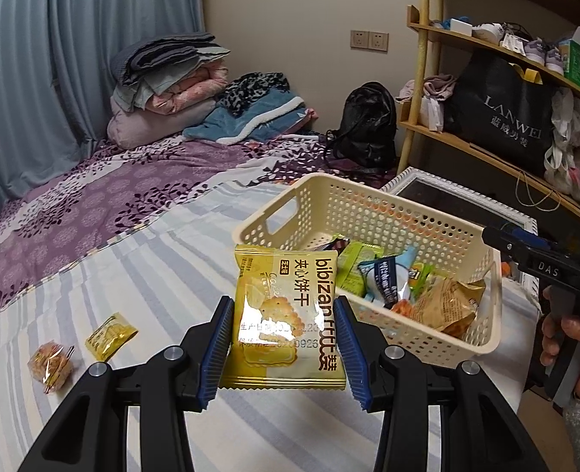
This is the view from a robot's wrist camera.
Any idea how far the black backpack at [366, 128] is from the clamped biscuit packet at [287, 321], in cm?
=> 85.3 centimeters
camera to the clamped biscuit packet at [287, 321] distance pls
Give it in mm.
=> 114 millimeters
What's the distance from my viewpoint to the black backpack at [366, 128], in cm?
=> 81.9 centimeters
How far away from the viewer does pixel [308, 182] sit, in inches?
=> 14.9 inches
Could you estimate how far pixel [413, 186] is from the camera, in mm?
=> 630 millimeters
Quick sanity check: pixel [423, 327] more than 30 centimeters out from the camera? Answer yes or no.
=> no
